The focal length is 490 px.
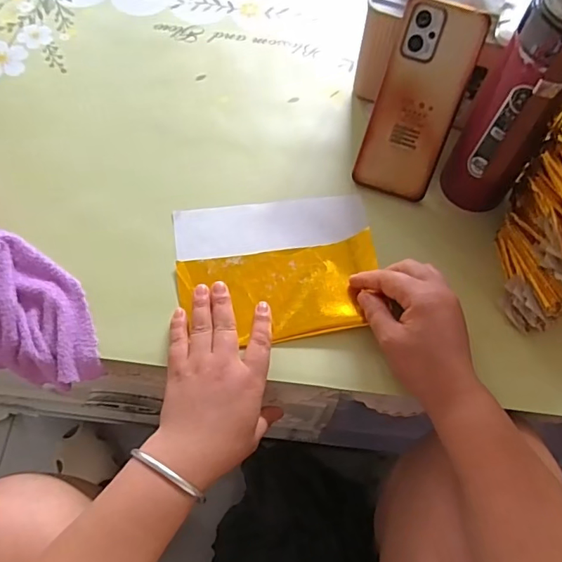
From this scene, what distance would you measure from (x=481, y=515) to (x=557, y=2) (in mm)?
358

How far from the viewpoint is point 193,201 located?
506 millimetres

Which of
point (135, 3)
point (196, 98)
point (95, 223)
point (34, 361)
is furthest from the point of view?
point (135, 3)

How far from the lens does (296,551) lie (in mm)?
645

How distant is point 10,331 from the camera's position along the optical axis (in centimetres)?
41.9

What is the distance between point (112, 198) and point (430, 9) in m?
0.336

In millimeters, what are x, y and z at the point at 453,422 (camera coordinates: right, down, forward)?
(133, 110, 367)

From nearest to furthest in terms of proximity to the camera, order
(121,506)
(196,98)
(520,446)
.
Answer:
(121,506)
(520,446)
(196,98)

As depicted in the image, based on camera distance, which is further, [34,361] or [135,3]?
[135,3]

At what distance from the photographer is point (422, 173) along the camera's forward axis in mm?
504

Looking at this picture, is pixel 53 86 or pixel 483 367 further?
pixel 53 86

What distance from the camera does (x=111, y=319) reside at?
17.41 inches

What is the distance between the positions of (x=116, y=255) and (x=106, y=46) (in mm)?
274

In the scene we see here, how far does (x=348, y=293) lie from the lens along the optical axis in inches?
17.99

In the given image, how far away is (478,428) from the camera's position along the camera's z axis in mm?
358

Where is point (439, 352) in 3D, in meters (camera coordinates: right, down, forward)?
(0.121, 0.056, 0.369)

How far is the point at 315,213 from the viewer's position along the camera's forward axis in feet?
1.670

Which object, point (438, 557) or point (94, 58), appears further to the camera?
point (94, 58)

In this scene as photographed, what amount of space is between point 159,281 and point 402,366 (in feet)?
0.760

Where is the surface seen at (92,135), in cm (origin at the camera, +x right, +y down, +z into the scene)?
(-19.5, -14.6, 54.5)

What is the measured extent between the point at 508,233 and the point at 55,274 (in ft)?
1.370

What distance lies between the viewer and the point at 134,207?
0.499m

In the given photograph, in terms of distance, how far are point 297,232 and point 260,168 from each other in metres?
0.081
